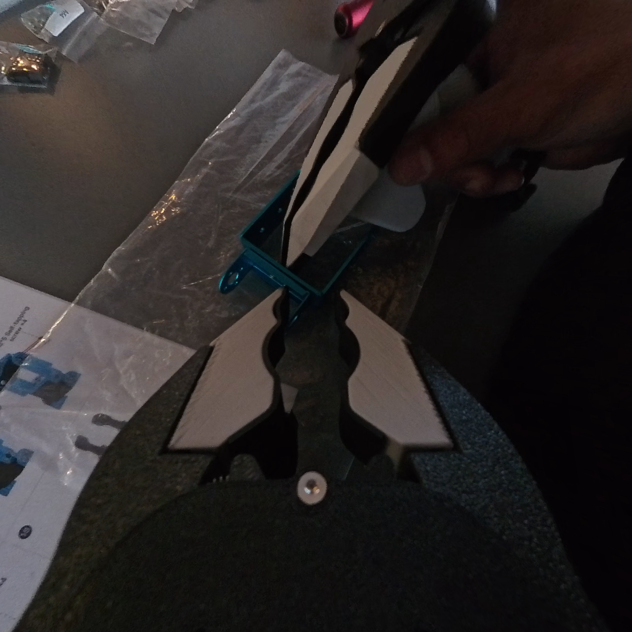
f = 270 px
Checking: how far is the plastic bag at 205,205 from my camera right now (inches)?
About 6.8 in.

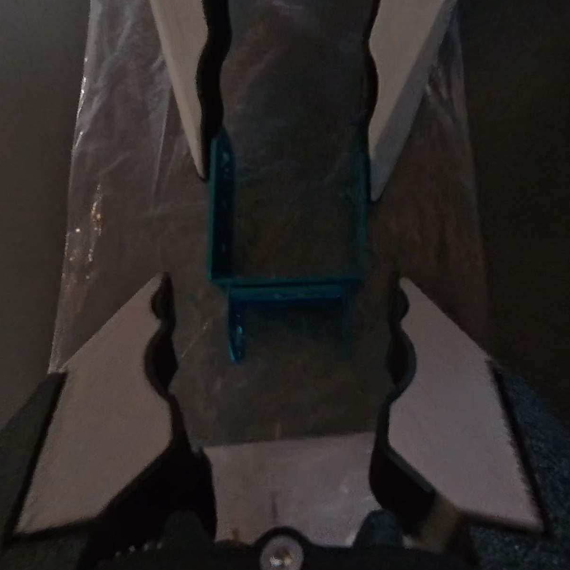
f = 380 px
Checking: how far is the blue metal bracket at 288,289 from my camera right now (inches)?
About 5.3 in.

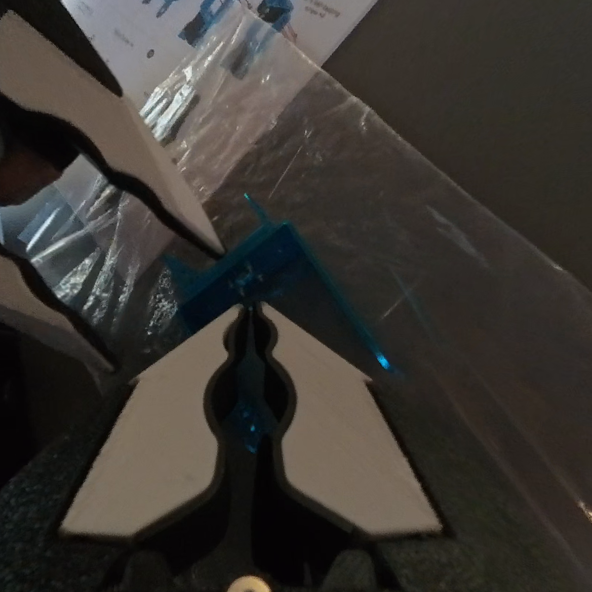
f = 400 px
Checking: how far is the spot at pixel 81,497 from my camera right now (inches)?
About 2.4 in.

